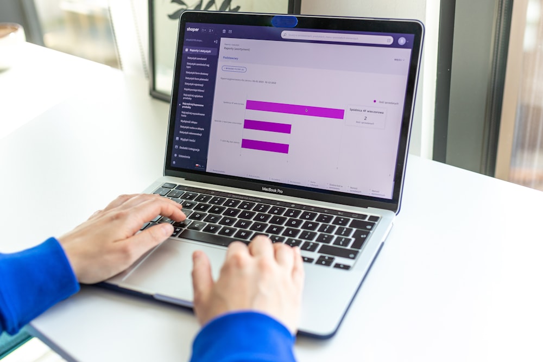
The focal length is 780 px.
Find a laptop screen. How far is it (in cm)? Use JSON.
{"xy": [292, 107], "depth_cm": 93.0}
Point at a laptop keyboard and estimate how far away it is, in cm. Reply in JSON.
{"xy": [269, 222], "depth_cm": 88.2}
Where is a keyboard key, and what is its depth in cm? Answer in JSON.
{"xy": [206, 237], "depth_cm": 86.1}
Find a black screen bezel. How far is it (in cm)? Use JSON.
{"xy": [322, 26], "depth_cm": 91.5}
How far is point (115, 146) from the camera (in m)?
1.17
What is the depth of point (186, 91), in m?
0.98
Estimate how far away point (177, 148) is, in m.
0.99
